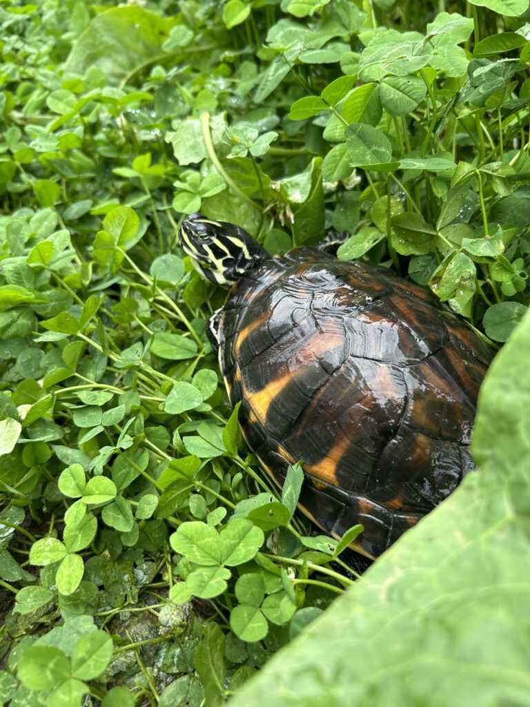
Quick question, how long is the plant stem seen at [218, 163]? (in cm) Round it. Return JSON.
Answer: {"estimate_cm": 7}
If I'm looking through this camera, how far away is the large green leaf seen at [119, 41]? (in cm) Round it. Return JSON.
Answer: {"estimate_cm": 62}
What's the as-the-crow-flies distance from the large green leaf seen at [119, 41] to the plant stem seen at [218, 163]? (in cm) Round it. Return JSON.
Answer: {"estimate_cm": 19}
What is the depth value of the plant stem seen at [218, 163]? (in cm) Round it. Return JSON.
Answer: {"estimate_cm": 50}
